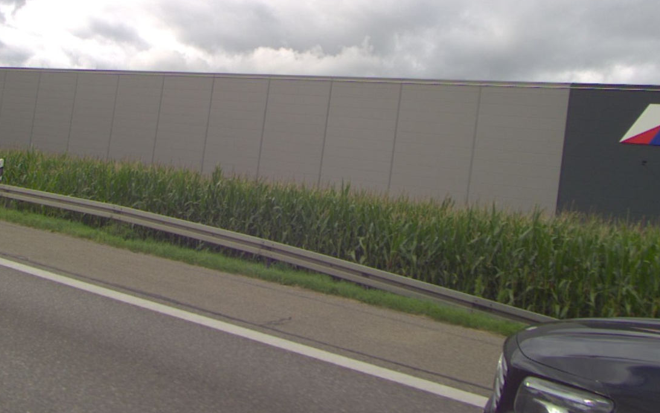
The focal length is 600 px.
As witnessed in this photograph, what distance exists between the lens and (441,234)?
12307 mm

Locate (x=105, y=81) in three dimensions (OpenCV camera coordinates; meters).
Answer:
(-29.06, -15.57, 73.81)

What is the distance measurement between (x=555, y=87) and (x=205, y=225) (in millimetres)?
47034

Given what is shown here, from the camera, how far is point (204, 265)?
36.4 ft

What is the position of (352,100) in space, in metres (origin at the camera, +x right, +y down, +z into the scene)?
(2.25, -10.41, 61.33)

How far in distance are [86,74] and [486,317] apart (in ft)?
252

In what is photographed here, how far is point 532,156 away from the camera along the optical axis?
2163 inches

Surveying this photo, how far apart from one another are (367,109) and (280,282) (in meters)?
51.6

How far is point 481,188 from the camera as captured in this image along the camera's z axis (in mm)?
56408

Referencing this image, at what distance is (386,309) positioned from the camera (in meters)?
9.62

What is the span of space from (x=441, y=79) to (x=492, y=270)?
156 ft

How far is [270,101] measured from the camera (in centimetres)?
6479

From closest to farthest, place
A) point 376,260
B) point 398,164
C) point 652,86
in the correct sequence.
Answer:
point 376,260, point 652,86, point 398,164

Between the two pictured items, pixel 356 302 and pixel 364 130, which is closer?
pixel 356 302

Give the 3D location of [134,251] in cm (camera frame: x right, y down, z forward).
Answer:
(-399, 88, 1181)

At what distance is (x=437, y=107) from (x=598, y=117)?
13.2 metres

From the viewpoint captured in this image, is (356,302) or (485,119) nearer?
(356,302)

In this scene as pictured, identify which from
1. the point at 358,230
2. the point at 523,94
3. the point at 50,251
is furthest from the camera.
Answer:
the point at 523,94

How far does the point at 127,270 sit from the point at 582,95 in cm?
5229

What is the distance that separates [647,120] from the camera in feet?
170

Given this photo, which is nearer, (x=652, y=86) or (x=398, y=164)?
(x=652, y=86)

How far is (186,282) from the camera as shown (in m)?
8.49

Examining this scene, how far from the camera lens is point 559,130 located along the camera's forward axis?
54.3 m
